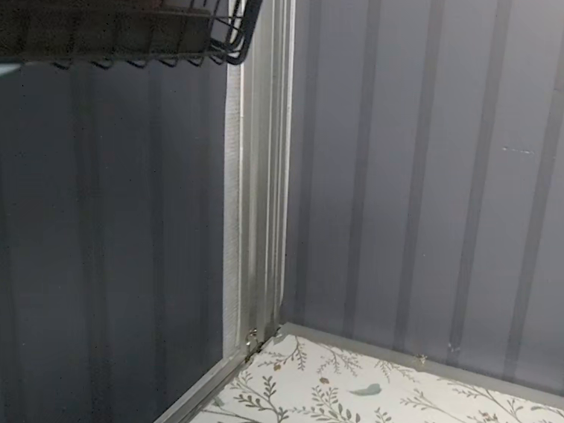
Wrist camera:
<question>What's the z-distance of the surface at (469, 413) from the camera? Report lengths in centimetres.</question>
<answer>Approximately 39.2 centimetres</answer>
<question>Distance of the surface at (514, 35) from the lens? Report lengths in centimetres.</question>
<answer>Approximately 36.3 centimetres</answer>
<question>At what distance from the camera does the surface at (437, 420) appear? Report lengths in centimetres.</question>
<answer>Approximately 38.7 centimetres</answer>
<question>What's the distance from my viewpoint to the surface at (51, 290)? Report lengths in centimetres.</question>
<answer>Approximately 34.5 centimetres</answer>
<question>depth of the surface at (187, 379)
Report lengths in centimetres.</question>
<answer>Approximately 45.5 centimetres</answer>
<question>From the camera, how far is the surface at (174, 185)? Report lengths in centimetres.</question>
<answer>Approximately 41.9 centimetres</answer>
